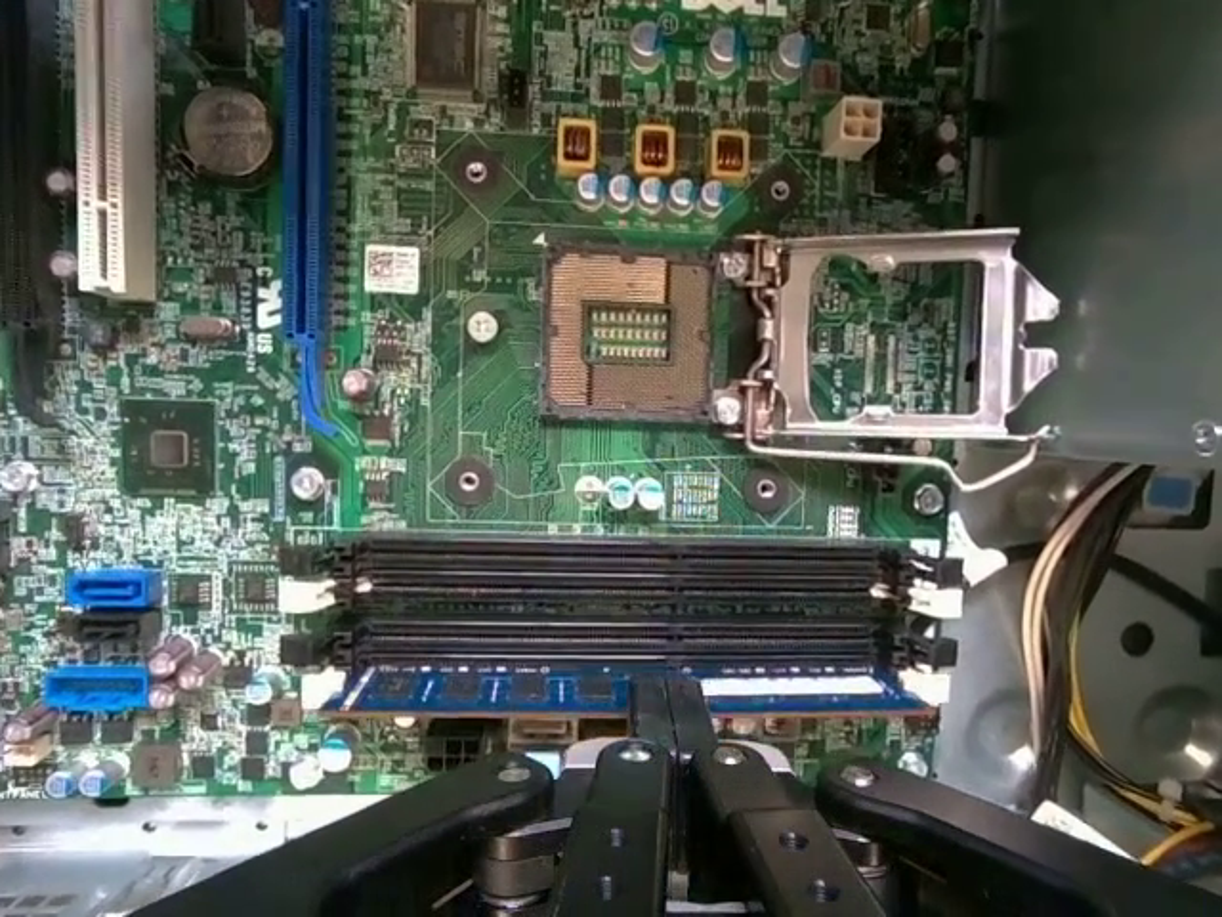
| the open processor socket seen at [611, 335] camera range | 0.187 metres. |
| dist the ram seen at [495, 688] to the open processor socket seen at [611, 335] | 0.089 metres. |
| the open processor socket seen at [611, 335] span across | 0.041 metres. |
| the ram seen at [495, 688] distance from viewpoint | 0.176 metres. |
